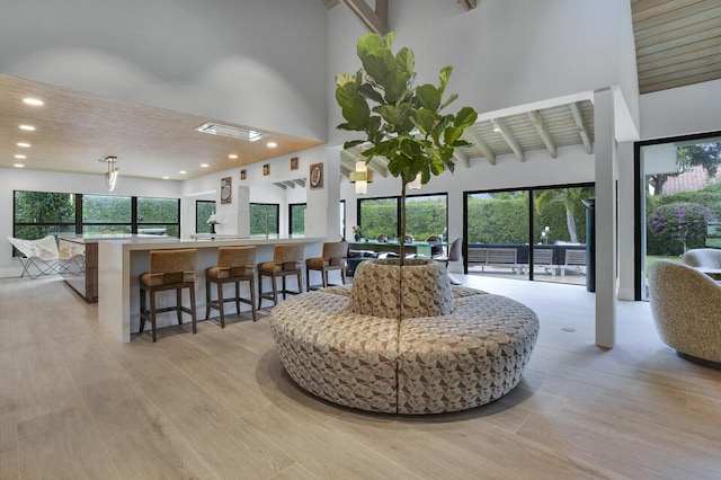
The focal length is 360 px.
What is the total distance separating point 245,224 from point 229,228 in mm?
417

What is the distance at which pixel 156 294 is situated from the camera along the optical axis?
13.7 ft

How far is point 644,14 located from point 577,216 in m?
4.01

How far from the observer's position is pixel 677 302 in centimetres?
307

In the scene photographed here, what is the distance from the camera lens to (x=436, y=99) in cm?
245

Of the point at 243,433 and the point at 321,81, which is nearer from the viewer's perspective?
the point at 243,433

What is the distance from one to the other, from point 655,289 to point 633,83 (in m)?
2.98

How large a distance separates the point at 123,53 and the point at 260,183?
386 cm

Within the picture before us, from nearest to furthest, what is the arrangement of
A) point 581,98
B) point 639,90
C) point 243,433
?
point 243,433 < point 581,98 < point 639,90

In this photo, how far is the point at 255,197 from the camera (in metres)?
12.3

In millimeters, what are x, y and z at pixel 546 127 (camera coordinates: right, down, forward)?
(3642, -2190, 7121)

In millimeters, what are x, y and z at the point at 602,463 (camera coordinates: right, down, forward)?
(1134, 1049, 1710)

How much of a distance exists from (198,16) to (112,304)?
363cm

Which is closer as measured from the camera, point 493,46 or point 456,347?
point 456,347

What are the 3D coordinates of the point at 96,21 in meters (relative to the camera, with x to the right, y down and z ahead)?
(-2.77, -2.28, 3.82)

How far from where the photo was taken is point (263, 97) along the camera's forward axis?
5.29 metres

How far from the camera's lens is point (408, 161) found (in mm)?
2471

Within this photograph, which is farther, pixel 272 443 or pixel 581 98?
pixel 581 98

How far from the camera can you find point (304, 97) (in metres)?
5.84

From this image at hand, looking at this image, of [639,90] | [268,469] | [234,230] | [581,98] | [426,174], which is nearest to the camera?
[268,469]

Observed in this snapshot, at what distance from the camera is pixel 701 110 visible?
4863 millimetres

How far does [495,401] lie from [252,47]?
5279 mm

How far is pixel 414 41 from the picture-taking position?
5.03 m
